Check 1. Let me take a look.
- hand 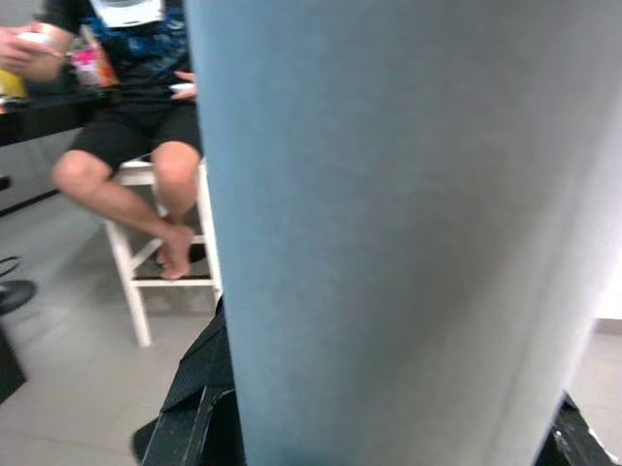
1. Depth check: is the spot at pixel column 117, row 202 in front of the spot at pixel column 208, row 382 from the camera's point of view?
No.
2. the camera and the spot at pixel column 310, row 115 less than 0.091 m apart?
Yes.
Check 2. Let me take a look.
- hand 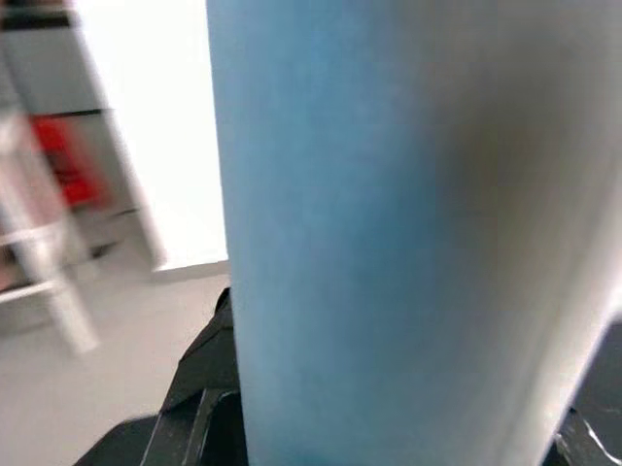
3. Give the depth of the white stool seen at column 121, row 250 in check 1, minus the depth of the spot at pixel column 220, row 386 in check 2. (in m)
1.063 m.
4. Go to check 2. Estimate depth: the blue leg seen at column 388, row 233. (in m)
~0.049 m.
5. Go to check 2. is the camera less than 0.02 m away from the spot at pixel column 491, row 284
No.
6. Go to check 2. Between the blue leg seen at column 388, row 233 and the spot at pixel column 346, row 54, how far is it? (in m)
~0.023 m.
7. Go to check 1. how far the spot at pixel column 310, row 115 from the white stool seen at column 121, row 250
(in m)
~1.212 m.
